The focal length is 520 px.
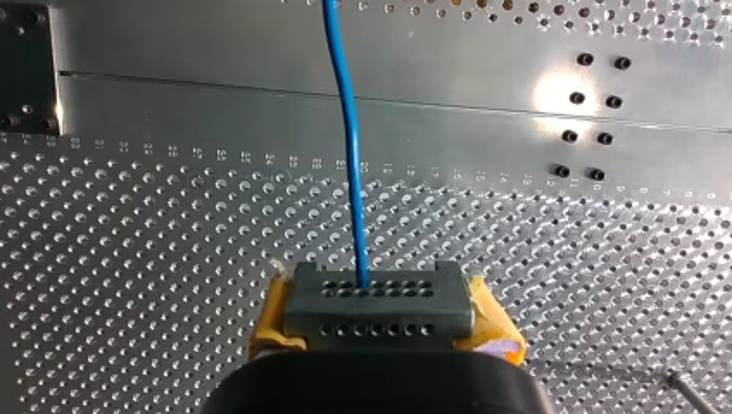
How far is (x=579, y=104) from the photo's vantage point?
1.385ft

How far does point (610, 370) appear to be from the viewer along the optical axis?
1.650ft

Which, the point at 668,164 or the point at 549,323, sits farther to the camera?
the point at 549,323

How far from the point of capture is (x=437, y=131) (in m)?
0.432

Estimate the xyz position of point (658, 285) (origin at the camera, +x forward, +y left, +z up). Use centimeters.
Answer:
(47.5, -26.4, -5.8)

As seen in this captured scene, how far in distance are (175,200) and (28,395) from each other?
25.9cm

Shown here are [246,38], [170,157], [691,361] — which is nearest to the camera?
[246,38]

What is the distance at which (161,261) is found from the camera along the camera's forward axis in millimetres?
467

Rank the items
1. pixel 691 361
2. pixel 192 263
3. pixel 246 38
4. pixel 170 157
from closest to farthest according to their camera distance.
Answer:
pixel 246 38 → pixel 170 157 → pixel 192 263 → pixel 691 361

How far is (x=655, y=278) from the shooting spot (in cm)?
47.3

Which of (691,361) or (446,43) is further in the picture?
(691,361)

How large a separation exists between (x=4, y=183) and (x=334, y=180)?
0.281m

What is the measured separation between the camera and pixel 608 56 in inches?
16.30

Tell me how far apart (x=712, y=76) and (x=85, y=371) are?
2.009ft

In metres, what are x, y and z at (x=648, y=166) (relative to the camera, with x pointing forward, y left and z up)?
(0.441, -0.236, 0.047)

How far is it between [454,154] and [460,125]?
0.081 feet

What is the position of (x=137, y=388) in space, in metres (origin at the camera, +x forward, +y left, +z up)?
(0.507, 0.224, -0.163)

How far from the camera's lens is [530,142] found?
0.435 m

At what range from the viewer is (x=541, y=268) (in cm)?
47.0

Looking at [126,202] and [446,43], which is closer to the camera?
[446,43]

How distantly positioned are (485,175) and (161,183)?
277mm

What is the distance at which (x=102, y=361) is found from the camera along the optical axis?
0.497m

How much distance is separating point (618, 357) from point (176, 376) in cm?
42.4
